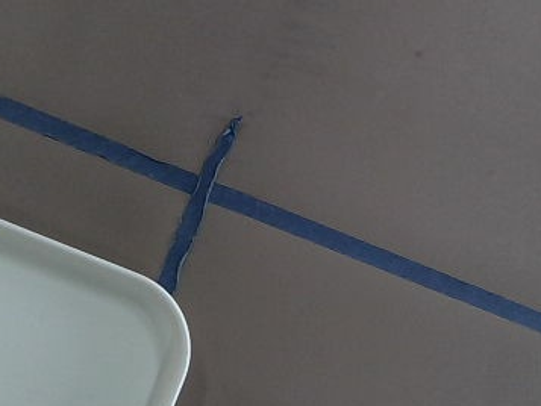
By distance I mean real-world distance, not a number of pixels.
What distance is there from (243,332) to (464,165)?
5.62 inches

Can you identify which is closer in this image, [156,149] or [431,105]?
[156,149]

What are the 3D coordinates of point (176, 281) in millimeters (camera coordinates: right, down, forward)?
(-42, 35, 318)

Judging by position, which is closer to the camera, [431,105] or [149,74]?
[149,74]

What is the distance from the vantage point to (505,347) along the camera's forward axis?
34.3 centimetres

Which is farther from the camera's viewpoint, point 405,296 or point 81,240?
point 405,296

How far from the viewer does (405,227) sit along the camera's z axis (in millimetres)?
347

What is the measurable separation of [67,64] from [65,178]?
0.176ft

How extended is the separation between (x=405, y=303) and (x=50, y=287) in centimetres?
16.4

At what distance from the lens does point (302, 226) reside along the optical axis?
33.6 centimetres

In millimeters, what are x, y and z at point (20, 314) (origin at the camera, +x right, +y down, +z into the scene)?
(-105, 47, 298)

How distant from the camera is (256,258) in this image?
0.328 meters

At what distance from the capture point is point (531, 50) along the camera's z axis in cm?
38.4

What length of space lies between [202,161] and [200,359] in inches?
3.62

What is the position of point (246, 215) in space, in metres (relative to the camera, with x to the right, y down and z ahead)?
(-0.011, 0.006, 0.331)

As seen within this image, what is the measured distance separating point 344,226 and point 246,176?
0.053m

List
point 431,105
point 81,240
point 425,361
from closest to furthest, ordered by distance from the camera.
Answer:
point 81,240, point 425,361, point 431,105

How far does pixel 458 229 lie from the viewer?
0.352m

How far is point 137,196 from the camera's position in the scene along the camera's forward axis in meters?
0.323

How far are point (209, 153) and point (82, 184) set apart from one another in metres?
0.059

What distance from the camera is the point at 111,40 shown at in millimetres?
337

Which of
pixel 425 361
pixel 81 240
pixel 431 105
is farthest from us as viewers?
pixel 431 105

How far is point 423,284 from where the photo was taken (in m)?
0.342
